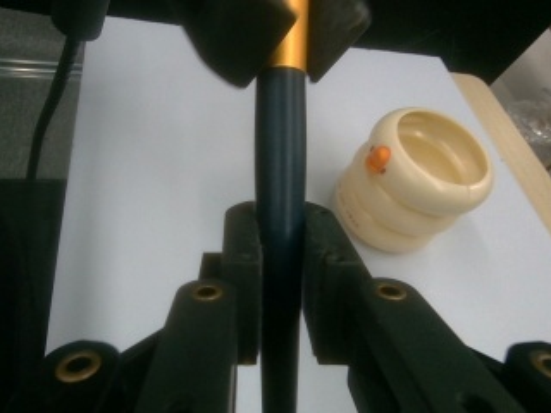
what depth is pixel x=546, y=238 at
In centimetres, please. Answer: 43.5
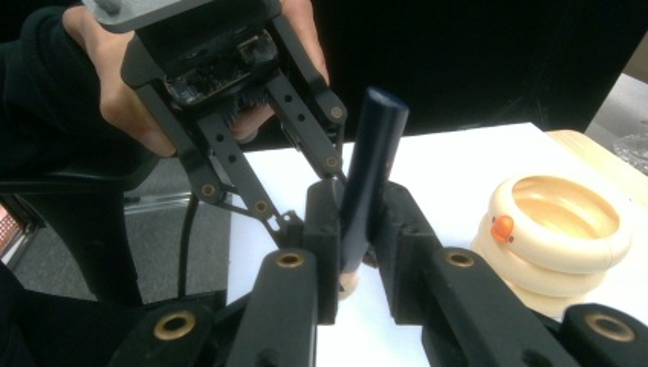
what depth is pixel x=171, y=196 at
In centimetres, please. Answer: 140.5
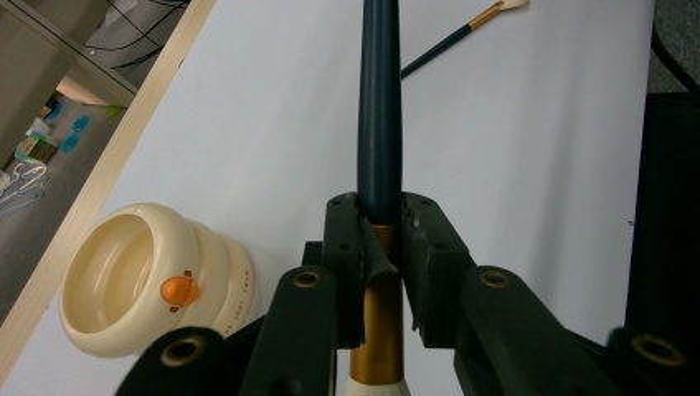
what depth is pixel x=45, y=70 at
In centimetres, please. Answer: 133.4
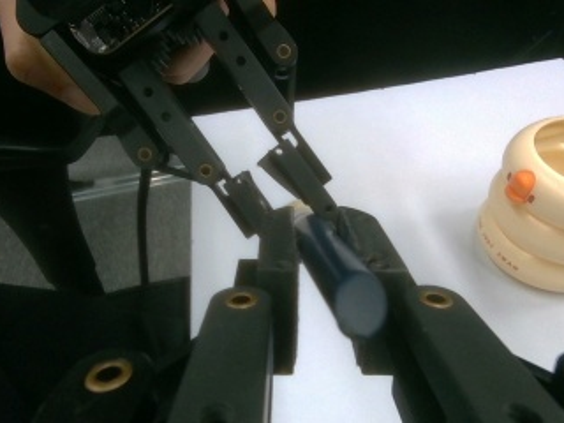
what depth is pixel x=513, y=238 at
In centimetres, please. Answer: 27.4
